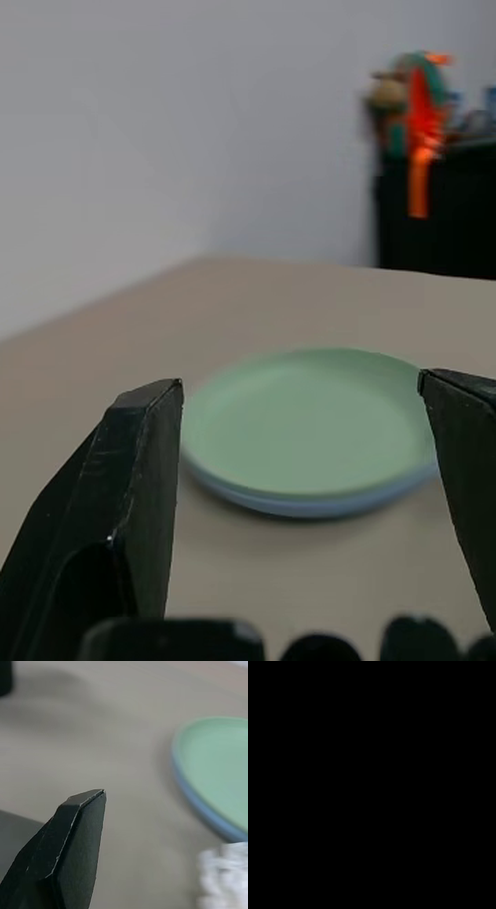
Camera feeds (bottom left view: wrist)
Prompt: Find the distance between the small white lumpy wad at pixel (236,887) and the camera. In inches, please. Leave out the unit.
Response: 5.8

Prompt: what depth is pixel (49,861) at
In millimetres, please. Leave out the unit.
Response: 65

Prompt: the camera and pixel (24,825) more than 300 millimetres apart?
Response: no

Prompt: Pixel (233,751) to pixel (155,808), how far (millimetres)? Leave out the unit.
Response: 137

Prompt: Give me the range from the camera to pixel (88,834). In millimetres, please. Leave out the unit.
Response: 81

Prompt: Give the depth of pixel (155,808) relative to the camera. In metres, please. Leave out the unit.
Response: 0.225

